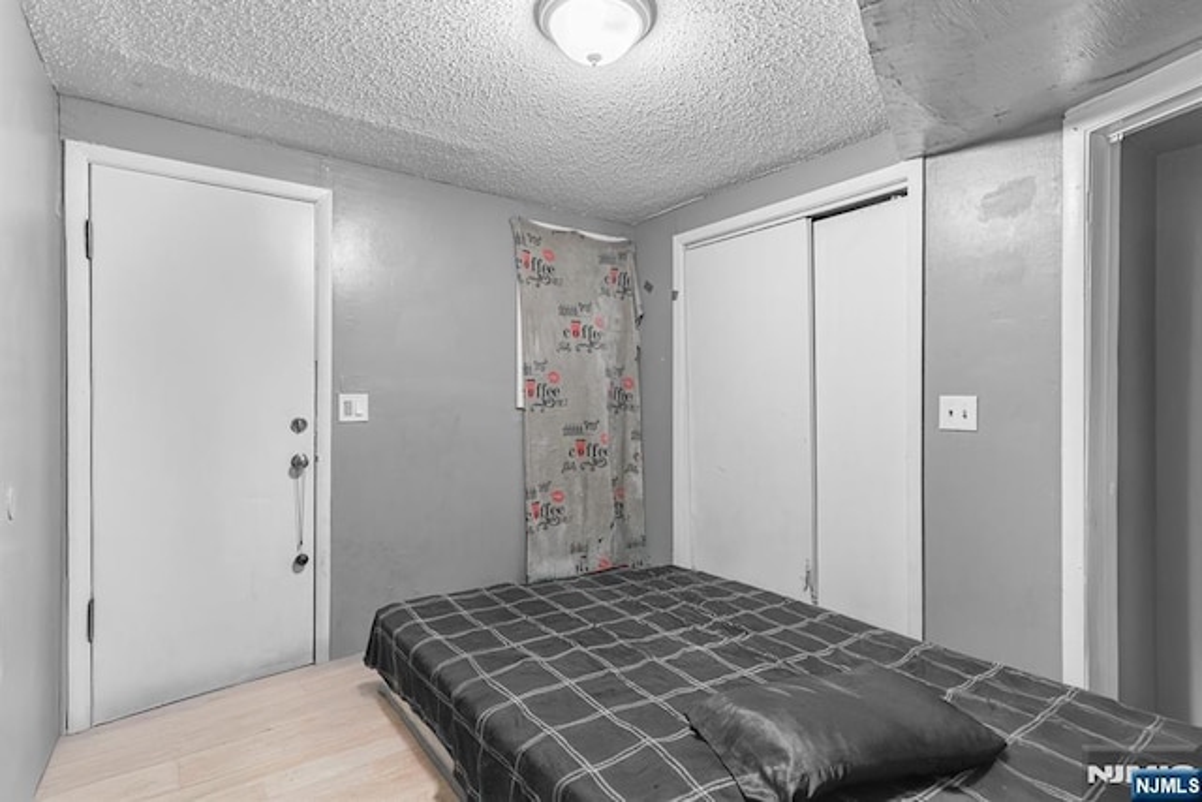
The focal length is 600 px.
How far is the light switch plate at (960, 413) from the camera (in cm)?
215.6
